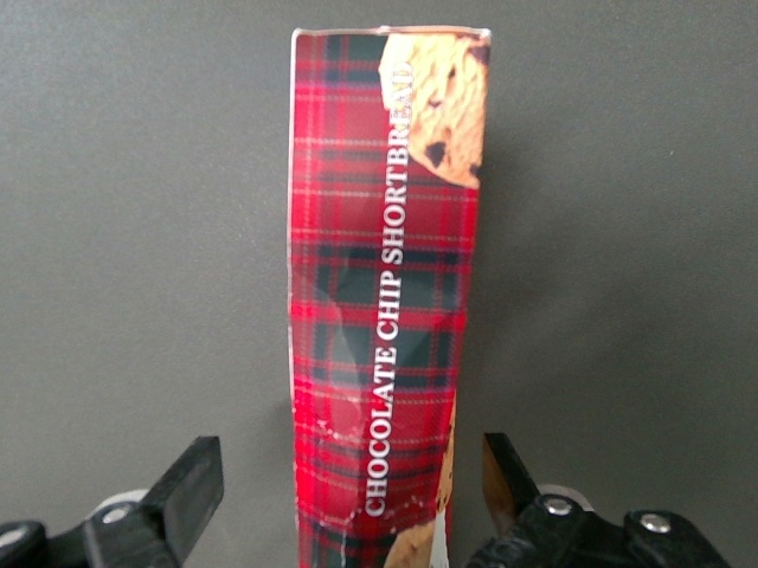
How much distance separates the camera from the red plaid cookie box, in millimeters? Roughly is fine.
I'd estimate 91 mm.
